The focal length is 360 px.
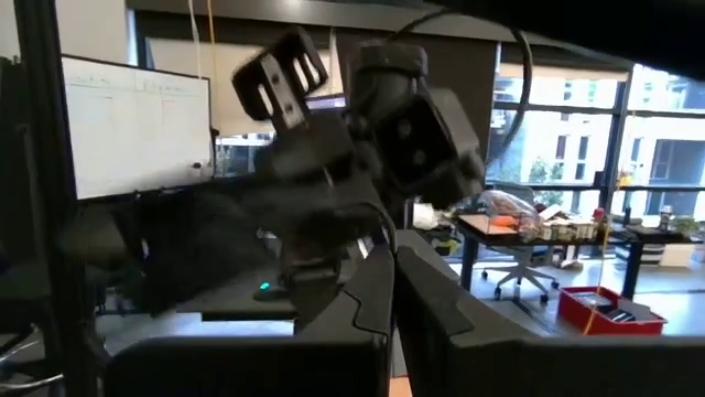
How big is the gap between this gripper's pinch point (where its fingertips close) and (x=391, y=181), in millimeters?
96

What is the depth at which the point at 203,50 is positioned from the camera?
2.880m

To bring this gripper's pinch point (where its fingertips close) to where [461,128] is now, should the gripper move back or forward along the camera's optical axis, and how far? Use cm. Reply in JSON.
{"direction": "forward", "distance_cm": 9.3}

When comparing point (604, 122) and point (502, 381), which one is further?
point (604, 122)

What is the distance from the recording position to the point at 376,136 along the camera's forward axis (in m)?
0.205

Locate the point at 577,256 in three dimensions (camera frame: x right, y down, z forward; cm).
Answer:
(227.0, 58.8, 367.1)

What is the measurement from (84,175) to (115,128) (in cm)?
35.8

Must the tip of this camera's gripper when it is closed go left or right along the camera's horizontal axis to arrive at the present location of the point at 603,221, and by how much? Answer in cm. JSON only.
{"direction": "right", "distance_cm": 160.5}

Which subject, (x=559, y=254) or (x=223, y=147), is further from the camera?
(x=559, y=254)

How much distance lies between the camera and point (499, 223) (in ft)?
7.462

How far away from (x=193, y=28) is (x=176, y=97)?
0.643 m

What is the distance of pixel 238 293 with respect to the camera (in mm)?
1003

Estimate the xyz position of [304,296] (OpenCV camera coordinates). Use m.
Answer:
(-0.091, 0.161, 0.594)

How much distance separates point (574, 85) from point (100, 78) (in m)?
4.069

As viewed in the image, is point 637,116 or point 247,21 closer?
point 247,21

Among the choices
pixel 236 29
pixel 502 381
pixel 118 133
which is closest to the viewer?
pixel 502 381

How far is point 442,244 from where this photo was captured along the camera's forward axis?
3062 mm

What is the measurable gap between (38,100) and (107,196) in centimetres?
224.2

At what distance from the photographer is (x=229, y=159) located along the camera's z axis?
3.120m

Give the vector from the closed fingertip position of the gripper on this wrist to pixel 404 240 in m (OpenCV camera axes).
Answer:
(0.157, 0.132, 1.196)

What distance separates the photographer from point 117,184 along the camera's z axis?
2.401 meters

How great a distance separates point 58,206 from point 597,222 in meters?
2.675

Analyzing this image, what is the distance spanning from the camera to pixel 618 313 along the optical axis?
2.512 m

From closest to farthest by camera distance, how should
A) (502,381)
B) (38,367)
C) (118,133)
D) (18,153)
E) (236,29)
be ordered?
(502,381) → (38,367) → (18,153) → (118,133) → (236,29)

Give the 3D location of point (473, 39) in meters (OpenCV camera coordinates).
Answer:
(1.052, -1.481, 3.270)

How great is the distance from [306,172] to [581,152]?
14.001 ft

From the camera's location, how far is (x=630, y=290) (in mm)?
2814
